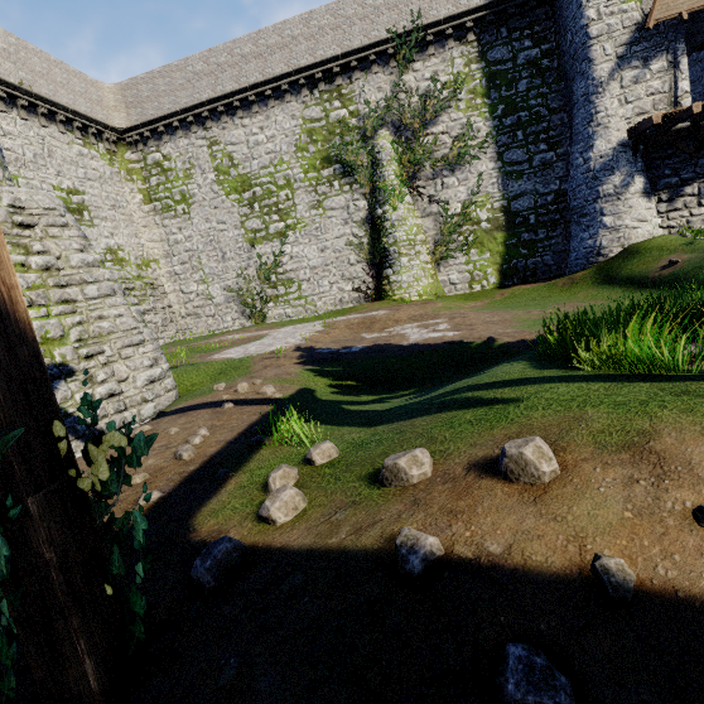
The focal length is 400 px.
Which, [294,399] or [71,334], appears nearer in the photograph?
[294,399]

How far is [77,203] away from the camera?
20753 mm

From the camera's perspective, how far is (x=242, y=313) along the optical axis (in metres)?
25.4

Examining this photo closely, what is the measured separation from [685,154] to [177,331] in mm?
27840

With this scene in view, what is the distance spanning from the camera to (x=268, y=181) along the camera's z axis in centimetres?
2338

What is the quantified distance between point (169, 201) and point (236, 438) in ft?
79.4

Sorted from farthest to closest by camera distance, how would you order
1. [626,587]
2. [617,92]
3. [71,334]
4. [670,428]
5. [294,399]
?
[617,92] > [71,334] > [294,399] > [670,428] > [626,587]

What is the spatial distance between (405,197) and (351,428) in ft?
63.4

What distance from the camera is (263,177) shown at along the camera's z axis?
76.7 ft

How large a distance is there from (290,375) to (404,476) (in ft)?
24.5

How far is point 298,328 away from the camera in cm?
1924

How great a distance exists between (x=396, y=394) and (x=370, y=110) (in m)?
18.9

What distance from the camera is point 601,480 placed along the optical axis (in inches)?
79.6

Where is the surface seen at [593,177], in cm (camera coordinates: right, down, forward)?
(1069, -774, 1755)

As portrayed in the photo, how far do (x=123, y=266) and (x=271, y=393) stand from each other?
1999cm

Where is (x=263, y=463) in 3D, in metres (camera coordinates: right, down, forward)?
(-0.92, 1.14, 4.19)

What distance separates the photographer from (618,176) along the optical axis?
670 inches

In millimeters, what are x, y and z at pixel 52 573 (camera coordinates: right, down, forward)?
(-1272, 937, 1755)

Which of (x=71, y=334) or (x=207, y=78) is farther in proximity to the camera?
(x=207, y=78)

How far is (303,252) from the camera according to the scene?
23872 millimetres

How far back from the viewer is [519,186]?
20.9 m

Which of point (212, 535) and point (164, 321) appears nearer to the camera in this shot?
point (212, 535)

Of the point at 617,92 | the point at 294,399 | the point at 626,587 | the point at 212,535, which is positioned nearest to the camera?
the point at 626,587
